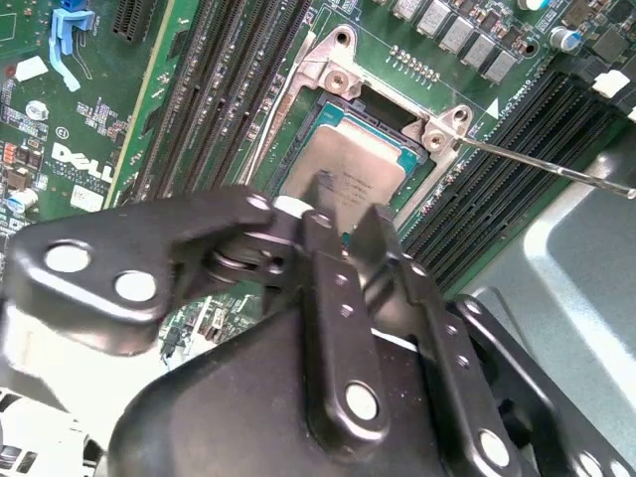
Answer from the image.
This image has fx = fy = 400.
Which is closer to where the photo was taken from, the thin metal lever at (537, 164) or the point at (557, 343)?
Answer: thin metal lever at (537, 164)
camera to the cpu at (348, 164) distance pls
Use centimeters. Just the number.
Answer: 16.1
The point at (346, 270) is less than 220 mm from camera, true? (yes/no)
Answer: Yes
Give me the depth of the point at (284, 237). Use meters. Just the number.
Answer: 0.107
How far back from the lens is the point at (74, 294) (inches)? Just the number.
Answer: 2.3
